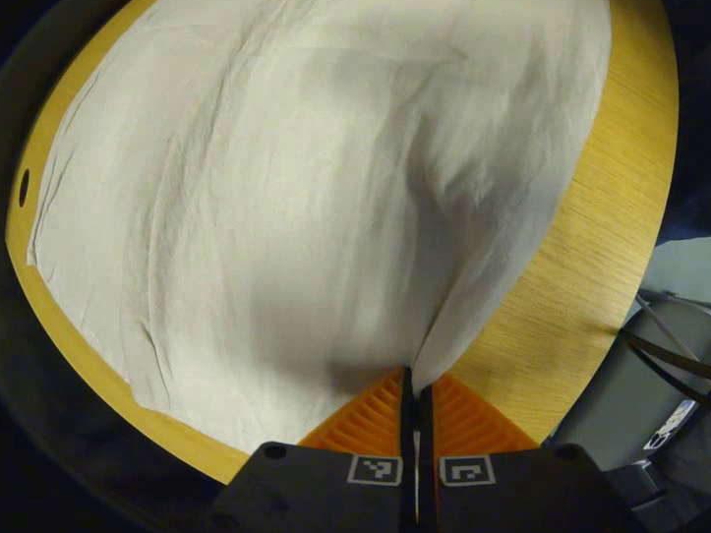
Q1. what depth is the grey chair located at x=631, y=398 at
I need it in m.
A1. 0.36 meters

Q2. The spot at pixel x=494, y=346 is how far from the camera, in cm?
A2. 13 centimeters

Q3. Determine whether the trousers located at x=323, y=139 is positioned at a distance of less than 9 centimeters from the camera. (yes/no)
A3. no

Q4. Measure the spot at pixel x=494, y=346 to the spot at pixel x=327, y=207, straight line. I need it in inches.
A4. 4 inches

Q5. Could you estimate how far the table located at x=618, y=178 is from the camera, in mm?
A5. 101 millimeters

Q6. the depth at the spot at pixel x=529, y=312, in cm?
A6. 12 centimeters

